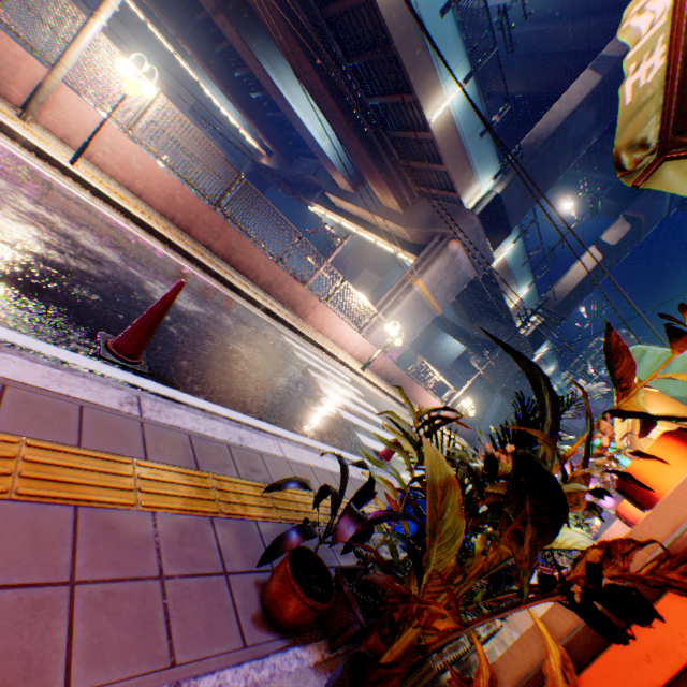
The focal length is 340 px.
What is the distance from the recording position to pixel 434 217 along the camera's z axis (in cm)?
1833

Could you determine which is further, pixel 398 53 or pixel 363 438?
pixel 398 53

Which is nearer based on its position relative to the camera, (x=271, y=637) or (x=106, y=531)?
(x=106, y=531)

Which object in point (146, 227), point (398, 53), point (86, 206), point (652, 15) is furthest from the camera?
point (398, 53)

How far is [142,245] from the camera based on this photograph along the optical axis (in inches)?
250

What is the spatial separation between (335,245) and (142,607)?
47214 millimetres

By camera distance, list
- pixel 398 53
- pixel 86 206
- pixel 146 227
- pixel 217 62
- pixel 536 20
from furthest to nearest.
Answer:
pixel 217 62, pixel 536 20, pixel 398 53, pixel 146 227, pixel 86 206

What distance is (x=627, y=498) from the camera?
12.4 feet

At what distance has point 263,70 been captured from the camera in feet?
58.5

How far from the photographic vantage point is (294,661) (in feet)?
5.31

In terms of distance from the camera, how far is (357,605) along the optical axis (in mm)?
1814

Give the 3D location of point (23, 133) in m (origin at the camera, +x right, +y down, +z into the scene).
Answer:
(-5.37, -3.52, 5.76)

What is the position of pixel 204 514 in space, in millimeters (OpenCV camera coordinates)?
(-786, 968, 1941)

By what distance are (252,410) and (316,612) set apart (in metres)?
2.61

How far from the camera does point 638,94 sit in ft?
5.22

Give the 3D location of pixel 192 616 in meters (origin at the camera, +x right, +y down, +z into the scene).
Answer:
(-0.64, 1.15, 1.45)

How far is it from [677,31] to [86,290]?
4.59 m

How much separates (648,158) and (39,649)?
133 inches

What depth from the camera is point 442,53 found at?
1280 centimetres

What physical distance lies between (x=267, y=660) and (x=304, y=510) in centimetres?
117

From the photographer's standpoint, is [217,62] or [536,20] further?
[217,62]

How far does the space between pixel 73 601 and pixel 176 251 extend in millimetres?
7770

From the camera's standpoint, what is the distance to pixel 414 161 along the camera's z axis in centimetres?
1736
